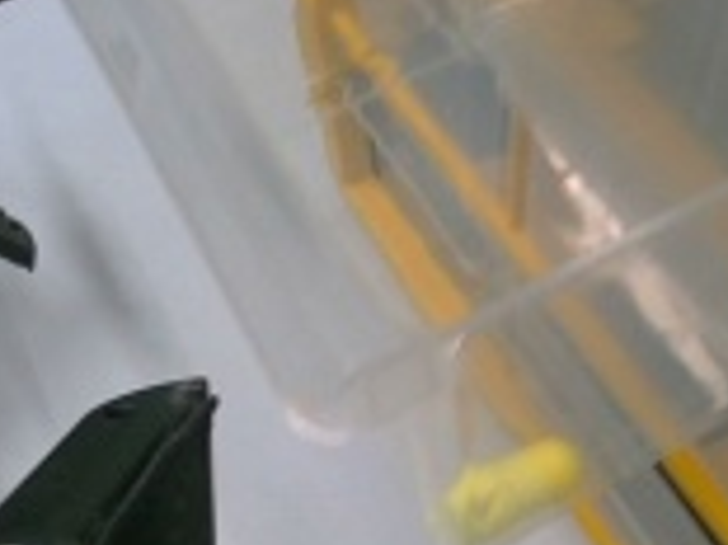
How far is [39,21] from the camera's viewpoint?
58.6cm

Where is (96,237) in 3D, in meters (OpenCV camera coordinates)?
(-0.126, -0.016, 0.497)

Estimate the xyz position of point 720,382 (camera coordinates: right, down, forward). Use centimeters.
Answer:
(5.6, 1.7, 15.5)

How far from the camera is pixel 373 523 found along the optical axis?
1.310 ft

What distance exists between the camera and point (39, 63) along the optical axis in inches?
22.32

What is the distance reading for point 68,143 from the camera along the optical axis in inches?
20.94

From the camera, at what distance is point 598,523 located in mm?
366

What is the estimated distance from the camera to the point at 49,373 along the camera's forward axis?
0.46 m

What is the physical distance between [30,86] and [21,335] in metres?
0.15

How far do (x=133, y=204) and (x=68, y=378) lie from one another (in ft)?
0.31

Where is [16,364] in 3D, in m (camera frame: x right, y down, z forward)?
(-0.153, 0.041, 0.461)

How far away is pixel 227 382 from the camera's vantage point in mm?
444

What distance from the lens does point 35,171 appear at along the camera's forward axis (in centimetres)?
52.3

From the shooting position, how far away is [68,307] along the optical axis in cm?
47.5
